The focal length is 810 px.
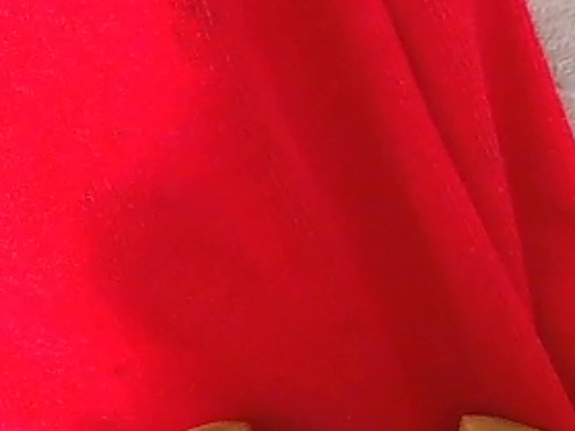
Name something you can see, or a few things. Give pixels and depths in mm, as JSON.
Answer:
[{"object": "shirt", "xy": [50, 89], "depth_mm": 87}]

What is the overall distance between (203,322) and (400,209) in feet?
0.083

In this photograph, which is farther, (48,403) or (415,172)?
(48,403)

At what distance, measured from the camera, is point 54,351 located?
97 millimetres

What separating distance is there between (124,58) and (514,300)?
0.151 ft

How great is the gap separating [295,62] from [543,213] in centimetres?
2.8

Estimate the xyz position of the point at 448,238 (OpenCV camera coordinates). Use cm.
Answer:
(1.6, 0.2, 7.9)

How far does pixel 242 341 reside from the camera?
8.8cm

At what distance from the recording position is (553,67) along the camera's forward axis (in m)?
0.079

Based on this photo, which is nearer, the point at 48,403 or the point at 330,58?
the point at 330,58

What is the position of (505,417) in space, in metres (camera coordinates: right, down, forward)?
(0.024, 0.022, 0.089)

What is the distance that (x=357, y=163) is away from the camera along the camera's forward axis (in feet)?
0.262

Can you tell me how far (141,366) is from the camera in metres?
0.093

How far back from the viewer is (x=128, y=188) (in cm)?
8.7

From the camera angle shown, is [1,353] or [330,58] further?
[1,353]

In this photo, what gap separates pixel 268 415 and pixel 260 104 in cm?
3.4

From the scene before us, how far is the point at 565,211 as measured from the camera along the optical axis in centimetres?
7.8

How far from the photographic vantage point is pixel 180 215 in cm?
8.6
